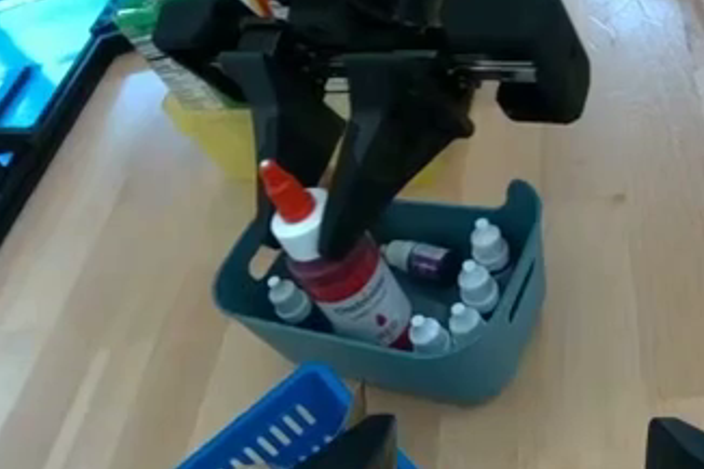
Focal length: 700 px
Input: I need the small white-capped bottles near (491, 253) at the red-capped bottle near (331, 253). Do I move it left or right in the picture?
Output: left
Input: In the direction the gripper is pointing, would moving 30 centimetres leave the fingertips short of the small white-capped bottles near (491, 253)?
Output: no
